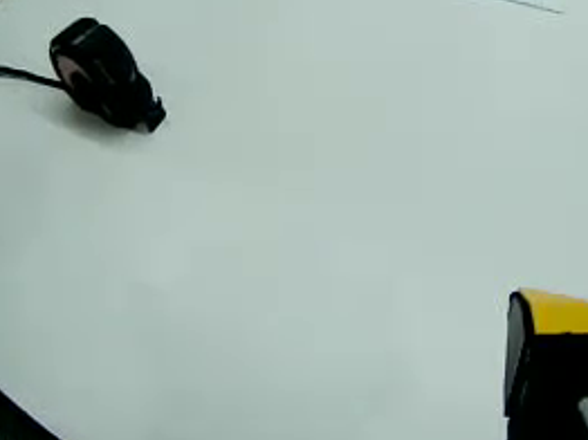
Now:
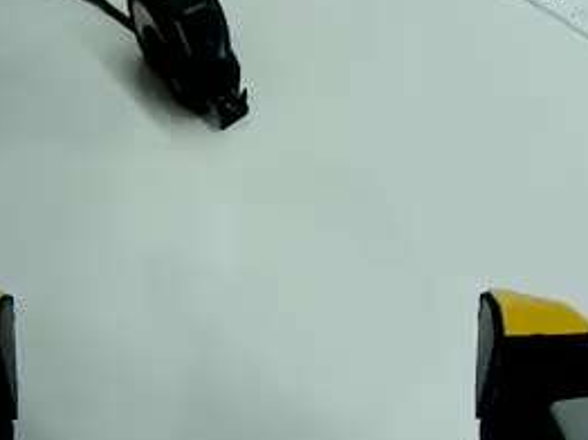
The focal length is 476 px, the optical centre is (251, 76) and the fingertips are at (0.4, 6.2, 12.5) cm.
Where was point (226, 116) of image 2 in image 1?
[150, 122]
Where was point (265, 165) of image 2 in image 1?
[197, 159]
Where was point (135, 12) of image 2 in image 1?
[61, 65]
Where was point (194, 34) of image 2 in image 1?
[111, 67]
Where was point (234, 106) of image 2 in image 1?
[154, 112]
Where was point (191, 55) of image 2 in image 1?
[114, 83]
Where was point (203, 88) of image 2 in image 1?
[129, 106]
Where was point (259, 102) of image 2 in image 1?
[173, 108]
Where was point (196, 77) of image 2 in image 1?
[120, 99]
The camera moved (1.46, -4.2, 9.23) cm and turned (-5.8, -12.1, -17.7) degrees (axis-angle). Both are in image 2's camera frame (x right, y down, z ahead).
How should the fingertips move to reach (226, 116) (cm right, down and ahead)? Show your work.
Same point in image 1: (150, 122)
Lens distortion: small
With the camera's turn undone = (150, 122) rotated by (5.8, 12.1, 17.7) degrees = (249, 57)
Disparity in y = 57 - 116 = -59 px
Pixels from centre = 57 - 76 = -19 px
Depth = (focal length * move down - pixels from centre * move ahead) / disparity = (476 * (-4.2) - (-19) * 9.23) / (-59) = (-1999.2 - (-175.37)) / (-59) = -1823.83 / (-59) = 30.9 cm
Right of the camera = (x - centre x) * depth / focal length = (226 - 251) * 30.9 / 476 = -1.6 cm
Down from the camera = (y - centre y) * depth / focal length = (116 - 76) * 30.9 / 476 = 2.6 cm
From the fingertips = (right, down, depth) - fingertips = (-1.6, 2.6, 30.9) - (0.4, 6.2, 12.5) = (-2.0, -3.6, 18.4) cm
Between the fingers? no
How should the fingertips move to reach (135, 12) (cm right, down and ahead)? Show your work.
Same point in image 1: (61, 65)
Lens distortion: too large to triangulate
Estimated depth ~ 32.4 cm
Right of the camera ~ -8.1 cm
Down from the camera ~ -4.5 cm
From the fingertips = (right, down, depth) - fingertips = (-8.1, -4.5, 32.4) - (0.4, 6.2, 12.5) = (-8.5, -10.7, 19.9) cm
Between the fingers? no
